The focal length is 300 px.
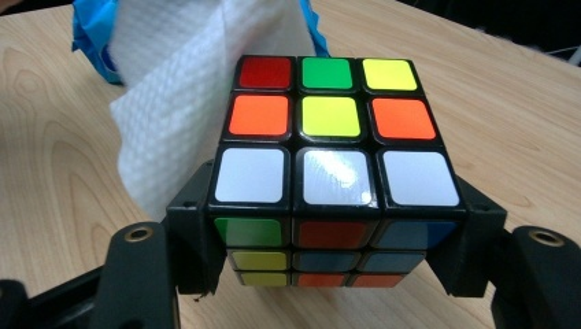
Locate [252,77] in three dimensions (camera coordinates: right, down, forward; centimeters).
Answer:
(-1.1, -2.6, 8.8)

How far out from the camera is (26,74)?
27.3 centimetres

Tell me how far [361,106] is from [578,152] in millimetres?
255

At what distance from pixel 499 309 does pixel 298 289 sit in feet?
0.331

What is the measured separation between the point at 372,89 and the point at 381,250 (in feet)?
0.147

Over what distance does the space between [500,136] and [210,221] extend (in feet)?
0.854

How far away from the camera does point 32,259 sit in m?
0.155

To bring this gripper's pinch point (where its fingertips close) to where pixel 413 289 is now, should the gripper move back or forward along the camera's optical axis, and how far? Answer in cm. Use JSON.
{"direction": "forward", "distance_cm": 4.1}

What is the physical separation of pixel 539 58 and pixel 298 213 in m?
0.422

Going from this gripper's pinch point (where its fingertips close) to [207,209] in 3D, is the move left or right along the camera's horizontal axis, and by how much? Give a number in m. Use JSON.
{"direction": "left", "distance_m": 0.027}

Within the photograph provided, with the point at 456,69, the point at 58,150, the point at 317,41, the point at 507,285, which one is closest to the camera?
the point at 507,285

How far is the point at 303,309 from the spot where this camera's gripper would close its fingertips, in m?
0.071

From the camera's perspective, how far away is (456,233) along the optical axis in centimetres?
7.0

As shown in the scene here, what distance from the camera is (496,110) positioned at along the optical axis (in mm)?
268

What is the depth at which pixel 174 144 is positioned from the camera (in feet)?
0.383

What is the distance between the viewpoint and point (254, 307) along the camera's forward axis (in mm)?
144

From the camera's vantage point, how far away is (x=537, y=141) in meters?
0.239

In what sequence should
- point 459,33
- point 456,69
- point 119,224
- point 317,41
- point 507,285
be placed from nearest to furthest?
point 507,285, point 119,224, point 317,41, point 456,69, point 459,33

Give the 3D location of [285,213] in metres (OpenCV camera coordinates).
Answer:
(-0.001, 0.011, 0.065)

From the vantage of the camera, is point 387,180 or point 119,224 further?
point 119,224

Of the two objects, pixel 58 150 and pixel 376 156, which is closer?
pixel 376 156

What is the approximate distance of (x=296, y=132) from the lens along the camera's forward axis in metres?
0.077

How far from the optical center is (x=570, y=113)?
270 millimetres

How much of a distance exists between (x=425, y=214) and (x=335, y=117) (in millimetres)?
33

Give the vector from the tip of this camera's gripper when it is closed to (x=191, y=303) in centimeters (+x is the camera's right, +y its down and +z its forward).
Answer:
(-5.7, 6.1, 3.1)

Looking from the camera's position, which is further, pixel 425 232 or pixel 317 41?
pixel 317 41

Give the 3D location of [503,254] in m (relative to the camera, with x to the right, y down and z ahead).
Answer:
(0.048, 0.020, 0.066)
